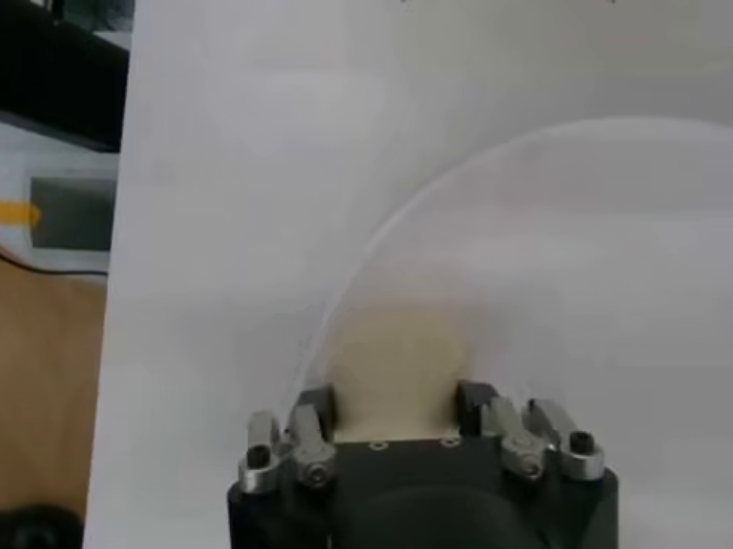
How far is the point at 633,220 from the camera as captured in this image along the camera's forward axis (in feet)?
0.77

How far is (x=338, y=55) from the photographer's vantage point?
270mm

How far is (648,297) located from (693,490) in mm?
94

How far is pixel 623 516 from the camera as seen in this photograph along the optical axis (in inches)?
9.08

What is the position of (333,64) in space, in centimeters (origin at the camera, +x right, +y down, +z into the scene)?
(-1.8, -11.4, 27.0)

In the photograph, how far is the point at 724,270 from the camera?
232 millimetres

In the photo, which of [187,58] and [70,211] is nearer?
[187,58]

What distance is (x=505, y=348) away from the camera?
0.24 metres

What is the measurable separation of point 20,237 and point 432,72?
0.82 m

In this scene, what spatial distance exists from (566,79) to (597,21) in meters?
0.04

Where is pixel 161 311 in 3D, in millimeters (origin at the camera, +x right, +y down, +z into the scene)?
(-110, 20, 265)

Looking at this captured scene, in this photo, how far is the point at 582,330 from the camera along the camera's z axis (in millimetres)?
238

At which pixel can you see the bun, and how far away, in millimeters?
[394,357], 234 millimeters

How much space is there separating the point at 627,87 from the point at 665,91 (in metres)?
0.02

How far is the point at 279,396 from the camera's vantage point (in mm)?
256

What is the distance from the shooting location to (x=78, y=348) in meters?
1.03

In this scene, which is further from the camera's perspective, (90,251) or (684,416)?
(90,251)

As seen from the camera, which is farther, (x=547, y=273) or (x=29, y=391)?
(x=29, y=391)
